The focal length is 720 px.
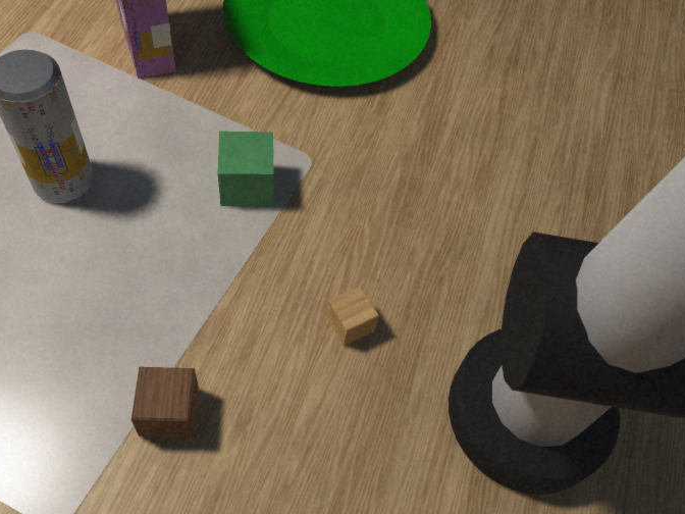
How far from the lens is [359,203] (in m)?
0.666

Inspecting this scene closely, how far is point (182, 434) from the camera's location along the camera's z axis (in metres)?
0.531

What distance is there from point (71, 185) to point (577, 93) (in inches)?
20.41

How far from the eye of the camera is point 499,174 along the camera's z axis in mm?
699

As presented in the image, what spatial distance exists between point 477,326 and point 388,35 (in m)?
0.351

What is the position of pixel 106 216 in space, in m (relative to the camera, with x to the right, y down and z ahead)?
(-0.207, -0.035, 0.633)

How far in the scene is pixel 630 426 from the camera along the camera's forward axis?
22.63 inches

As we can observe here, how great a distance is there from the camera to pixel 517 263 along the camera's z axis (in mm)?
466

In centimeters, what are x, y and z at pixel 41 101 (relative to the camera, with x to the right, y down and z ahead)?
(-22.2, -11.5, 53.2)

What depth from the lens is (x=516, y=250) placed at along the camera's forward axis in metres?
0.655

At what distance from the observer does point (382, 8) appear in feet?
2.637

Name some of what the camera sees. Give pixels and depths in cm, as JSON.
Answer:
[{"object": "cube", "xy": [352, 315], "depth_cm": 57.1}, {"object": "can", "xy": [41, 123], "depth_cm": 54.9}, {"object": "block", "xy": [246, 168], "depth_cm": 61.5}]

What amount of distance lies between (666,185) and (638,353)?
101mm

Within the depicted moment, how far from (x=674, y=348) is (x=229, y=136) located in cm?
41.3

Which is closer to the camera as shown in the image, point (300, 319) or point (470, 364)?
point (470, 364)

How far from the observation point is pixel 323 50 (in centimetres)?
76.2

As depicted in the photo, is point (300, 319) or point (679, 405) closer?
point (679, 405)
